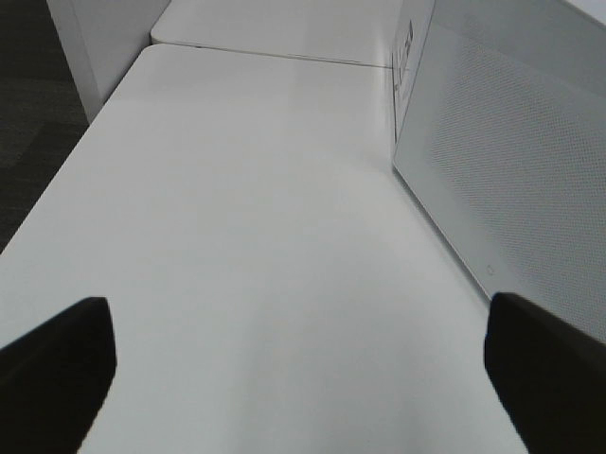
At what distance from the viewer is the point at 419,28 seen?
0.414m

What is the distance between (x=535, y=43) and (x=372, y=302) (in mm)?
199

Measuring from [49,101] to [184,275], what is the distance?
5.678 feet

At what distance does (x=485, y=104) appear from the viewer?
11.96 inches

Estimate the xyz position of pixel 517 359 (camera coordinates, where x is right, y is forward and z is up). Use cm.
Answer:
(4.9, 10.7, -3.5)

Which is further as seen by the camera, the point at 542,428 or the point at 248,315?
the point at 248,315

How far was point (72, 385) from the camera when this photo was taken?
100 mm

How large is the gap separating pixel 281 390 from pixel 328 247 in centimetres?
12.2

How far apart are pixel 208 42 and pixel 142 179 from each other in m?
0.251

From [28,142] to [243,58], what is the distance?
1.368 m

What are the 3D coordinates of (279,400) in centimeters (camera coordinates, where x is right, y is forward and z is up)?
(-1.3, 29.6, -12.2)

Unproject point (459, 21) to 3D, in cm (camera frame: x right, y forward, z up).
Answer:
(10.8, 32.2, 12.7)

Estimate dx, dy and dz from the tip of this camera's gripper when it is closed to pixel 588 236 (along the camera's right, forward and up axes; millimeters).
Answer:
(150, 125, 16)

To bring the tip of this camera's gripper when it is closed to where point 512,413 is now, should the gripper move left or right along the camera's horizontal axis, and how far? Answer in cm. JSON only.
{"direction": "right", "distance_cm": 4.9}

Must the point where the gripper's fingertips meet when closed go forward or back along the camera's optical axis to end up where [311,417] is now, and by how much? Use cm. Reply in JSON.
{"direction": "forward", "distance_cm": 16.9}

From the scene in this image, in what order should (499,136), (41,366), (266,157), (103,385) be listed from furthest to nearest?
(266,157) > (499,136) > (103,385) > (41,366)

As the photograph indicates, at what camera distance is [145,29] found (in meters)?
0.590

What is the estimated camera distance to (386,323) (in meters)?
0.337

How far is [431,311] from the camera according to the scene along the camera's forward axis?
0.347 metres

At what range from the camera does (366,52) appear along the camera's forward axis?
0.599 metres

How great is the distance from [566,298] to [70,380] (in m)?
0.261

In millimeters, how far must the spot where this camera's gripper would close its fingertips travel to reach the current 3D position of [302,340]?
213

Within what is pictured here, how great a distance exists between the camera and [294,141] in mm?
471

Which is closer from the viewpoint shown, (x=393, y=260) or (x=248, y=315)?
(x=248, y=315)

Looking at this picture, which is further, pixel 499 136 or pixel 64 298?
pixel 64 298

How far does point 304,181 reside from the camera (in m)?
0.433

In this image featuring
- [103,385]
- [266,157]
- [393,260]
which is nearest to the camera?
[103,385]
